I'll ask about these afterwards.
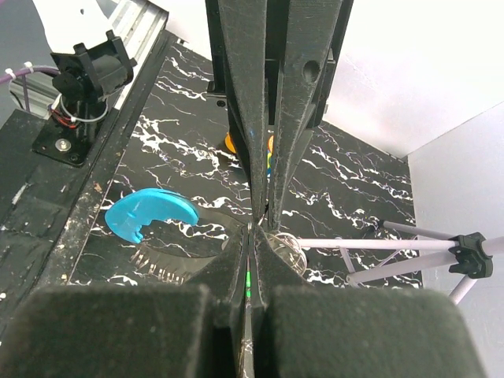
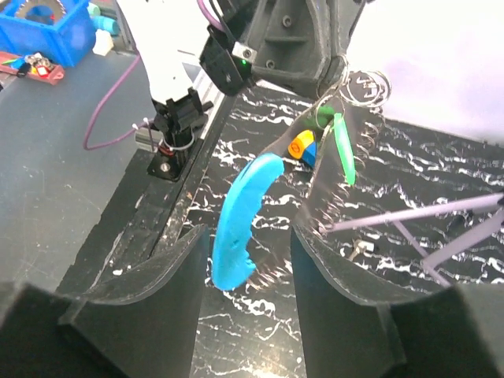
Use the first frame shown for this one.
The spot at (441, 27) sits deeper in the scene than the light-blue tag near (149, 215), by sixteen inches.
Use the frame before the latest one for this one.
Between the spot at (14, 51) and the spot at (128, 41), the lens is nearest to the spot at (14, 51).
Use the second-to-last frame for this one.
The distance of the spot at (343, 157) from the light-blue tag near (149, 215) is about twenty-five inches.
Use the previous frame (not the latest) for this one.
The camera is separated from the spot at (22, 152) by seventeen inches.
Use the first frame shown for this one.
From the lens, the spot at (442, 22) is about twenty-three inches away.
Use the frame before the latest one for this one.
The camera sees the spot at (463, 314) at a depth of twenty-five inches.
